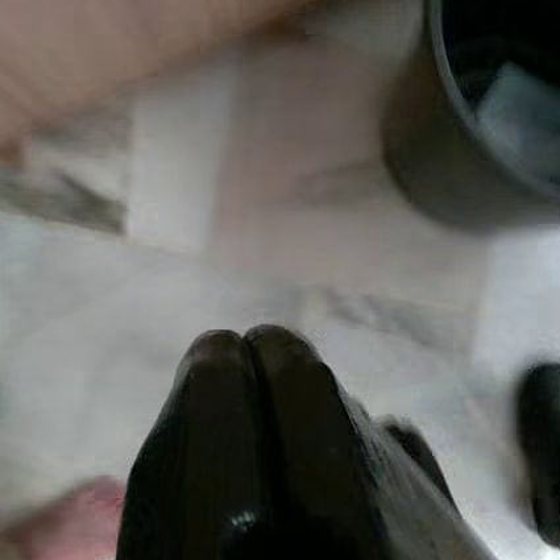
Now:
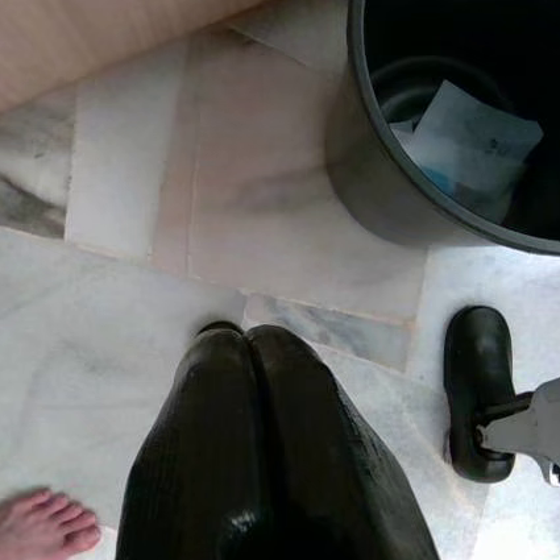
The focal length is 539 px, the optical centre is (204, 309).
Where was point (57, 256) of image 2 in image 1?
[117, 251]
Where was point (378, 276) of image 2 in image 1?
[439, 264]
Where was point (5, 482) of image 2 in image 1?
[71, 473]
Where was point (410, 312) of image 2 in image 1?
[473, 301]
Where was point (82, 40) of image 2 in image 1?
[147, 38]
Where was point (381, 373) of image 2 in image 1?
[444, 362]
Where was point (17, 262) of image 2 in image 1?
[79, 259]
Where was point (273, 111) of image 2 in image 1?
[328, 103]
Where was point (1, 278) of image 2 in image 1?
[64, 275]
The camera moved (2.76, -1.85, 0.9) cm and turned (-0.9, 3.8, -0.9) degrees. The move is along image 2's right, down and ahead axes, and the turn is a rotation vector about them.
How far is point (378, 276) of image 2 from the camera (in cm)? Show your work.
Same point in image 1: (439, 264)
Lens distortion: small
With the camera's turn undone = (439, 264) rotated by (0.9, -3.8, 0.9) degrees = (399, 260)
Disparity in x = 399 - 378 = 21 px
Pixels from centre = 399 - 204 = 195 px
Depth = (focal length · move right - pixels from centre · move ahead) / disparity = (539 · 2.76 - 195 · 0.9) / 21 = (1487.64 - 175.5) / 21 = 1312.14 / 21 = 62.5 cm
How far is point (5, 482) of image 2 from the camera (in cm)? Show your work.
Same point in image 1: (71, 473)
Lens distortion: small
With the camera's turn undone = (71, 473) rotated by (0.9, -3.8, 0.9) degrees = (31, 464)
Disparity in x = 31 - 5 = 26 px
Pixels from centre = 31 - 204 = -173 px
Depth = (focal length · move right - pixels from centre · move ahead) / disparity = (539 · 2.76 - (-173) · 0.9) / 26 = (1487.64 - (-155.7)) / 26 = 1643.34 / 26 = 63.2 cm
